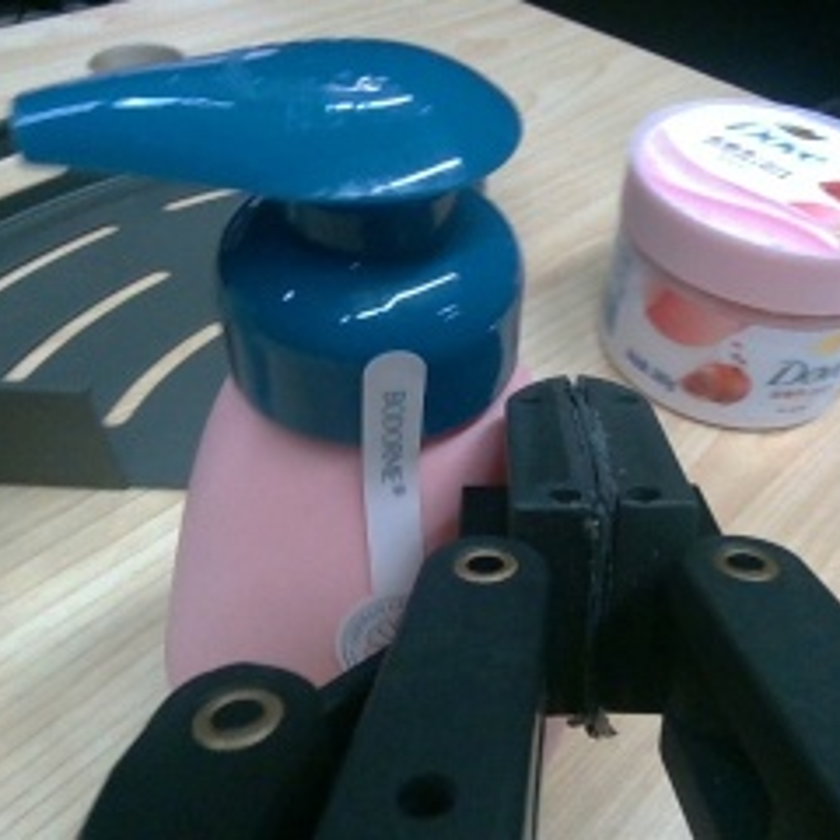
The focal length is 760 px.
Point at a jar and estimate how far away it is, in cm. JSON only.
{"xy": [782, 215], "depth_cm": 21.4}
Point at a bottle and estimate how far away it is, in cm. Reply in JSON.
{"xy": [316, 404], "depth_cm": 8.7}
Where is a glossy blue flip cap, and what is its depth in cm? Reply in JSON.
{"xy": [187, 124], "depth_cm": 7.0}
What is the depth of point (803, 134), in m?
0.248
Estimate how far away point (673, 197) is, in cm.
21.7
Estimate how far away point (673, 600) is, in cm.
7.6
